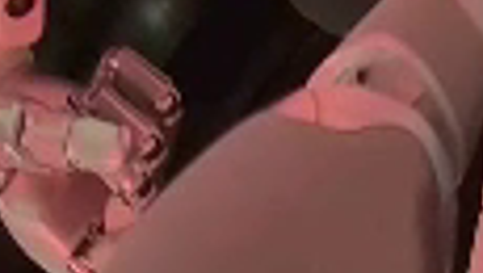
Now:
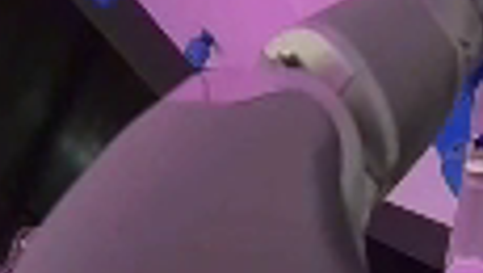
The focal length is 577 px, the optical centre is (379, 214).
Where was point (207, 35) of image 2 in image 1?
out of view
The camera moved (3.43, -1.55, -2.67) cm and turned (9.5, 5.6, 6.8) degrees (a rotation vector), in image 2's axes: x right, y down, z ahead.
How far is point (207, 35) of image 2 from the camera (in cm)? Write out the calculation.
Match in image 1: out of view, so can't triangulate
Depth ≈ 29.9 cm
